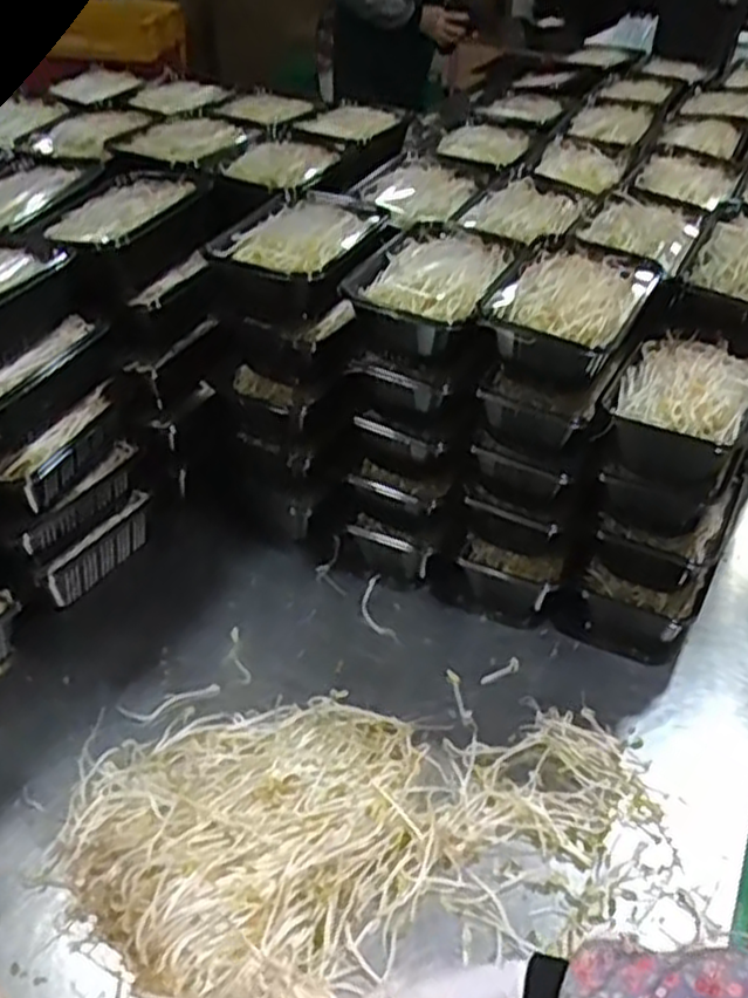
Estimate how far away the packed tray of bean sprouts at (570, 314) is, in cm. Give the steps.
Opposite edges: (612, 255), (534, 375)
True size ≈ 12.5 cm
Apparent size = √((612 - 534)² + (375 - 255)²) = 143 px
Focal length ≈ 880 px
Distance from the camera = focal length × true size / apparent size = 880 × 12.5 / 143 = 76.9 cm
